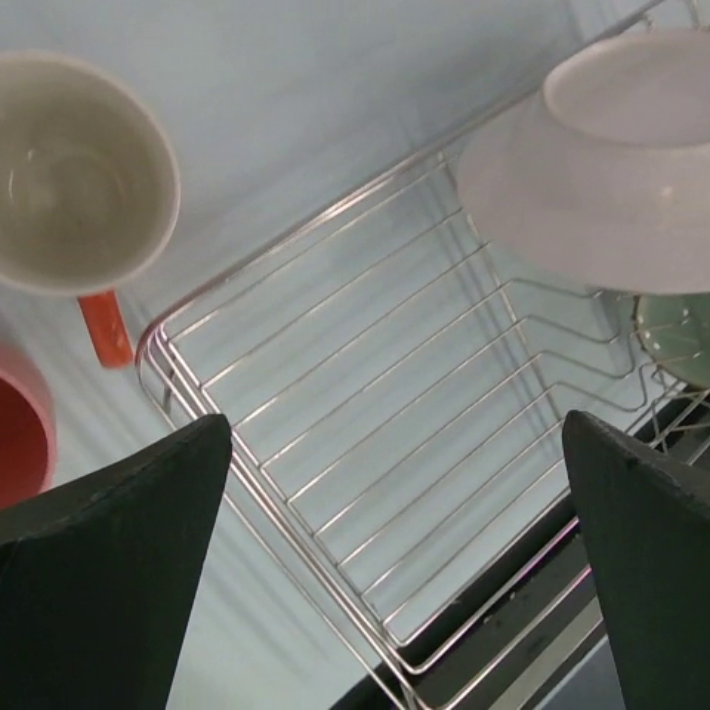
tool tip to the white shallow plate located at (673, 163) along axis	13 centimeters
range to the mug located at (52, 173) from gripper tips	24 centimeters
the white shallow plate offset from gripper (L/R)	right by 12 centimeters
